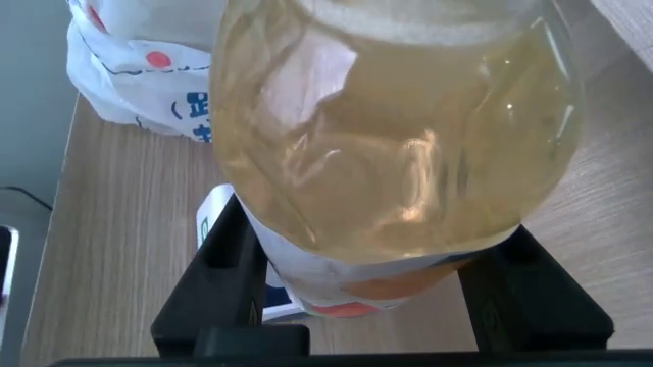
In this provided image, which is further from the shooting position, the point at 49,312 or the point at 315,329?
the point at 315,329

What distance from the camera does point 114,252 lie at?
0.23 m

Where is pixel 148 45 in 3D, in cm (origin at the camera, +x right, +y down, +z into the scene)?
(-10.9, -8.4, 20.5)

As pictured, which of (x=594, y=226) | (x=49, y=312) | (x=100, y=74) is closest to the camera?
(x=49, y=312)

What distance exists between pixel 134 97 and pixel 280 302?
0.19m

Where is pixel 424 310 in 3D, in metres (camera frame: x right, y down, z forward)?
(0.102, 0.132, 0.335)

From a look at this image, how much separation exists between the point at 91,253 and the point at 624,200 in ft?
1.45

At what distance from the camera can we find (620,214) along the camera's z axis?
0.30 metres

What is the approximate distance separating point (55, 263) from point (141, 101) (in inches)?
4.77

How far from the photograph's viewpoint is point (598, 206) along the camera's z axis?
322 millimetres

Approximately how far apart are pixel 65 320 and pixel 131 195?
0.09 m

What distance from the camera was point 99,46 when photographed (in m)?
0.21

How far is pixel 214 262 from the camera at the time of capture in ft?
0.28

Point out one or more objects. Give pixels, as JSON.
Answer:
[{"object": "bottle", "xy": [397, 133]}, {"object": "scanner", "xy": [210, 209]}]

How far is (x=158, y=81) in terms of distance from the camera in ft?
0.73

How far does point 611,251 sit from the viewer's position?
1.017 ft

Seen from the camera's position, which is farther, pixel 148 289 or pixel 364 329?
pixel 364 329

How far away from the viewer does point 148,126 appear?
0.28 m
